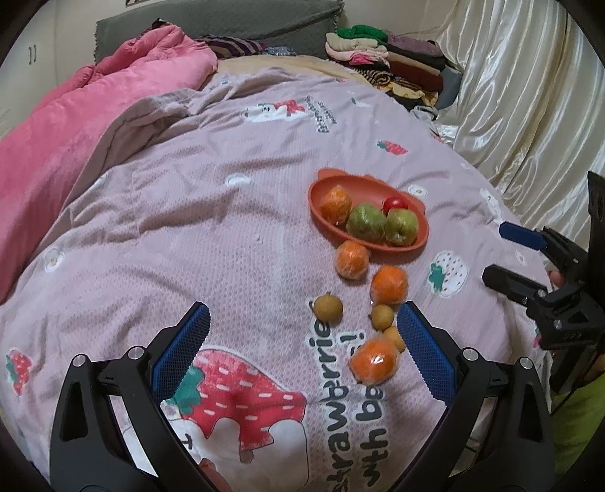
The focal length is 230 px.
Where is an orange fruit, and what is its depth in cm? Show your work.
Location: (351, 260)
Edges: (345, 278), (357, 243)
Apparent size = √((357 - 345)² + (278 - 243)²) = 37 px
Real size ≈ 3.5 cm
Distance = focal length · real size / apparent size = 230 · 3.5 / 37 = 21.8 cm
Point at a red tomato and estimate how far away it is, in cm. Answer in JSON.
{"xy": [396, 202], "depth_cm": 28.5}
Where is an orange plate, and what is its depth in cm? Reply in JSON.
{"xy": [366, 188], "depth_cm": 31.0}
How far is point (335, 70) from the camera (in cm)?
104.3
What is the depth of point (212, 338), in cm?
16.5
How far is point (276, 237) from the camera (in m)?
0.243
